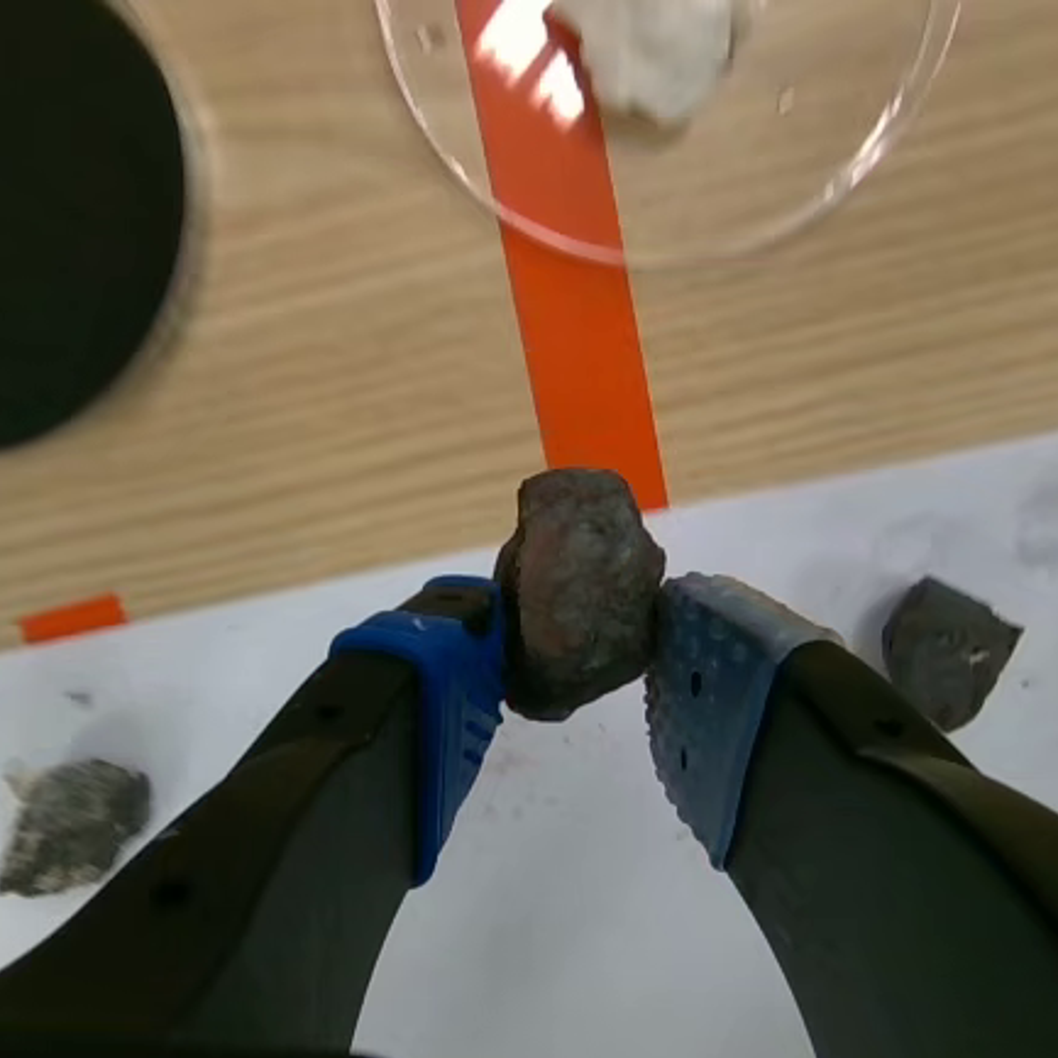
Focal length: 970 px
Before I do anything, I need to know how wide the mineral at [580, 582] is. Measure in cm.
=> ~2.2 cm
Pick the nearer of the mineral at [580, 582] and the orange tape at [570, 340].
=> the mineral
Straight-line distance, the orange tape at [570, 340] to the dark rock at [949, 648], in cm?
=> ~8.4 cm
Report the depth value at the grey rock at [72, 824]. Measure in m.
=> ~0.167 m
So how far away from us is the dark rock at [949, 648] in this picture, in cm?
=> ~16.2 cm
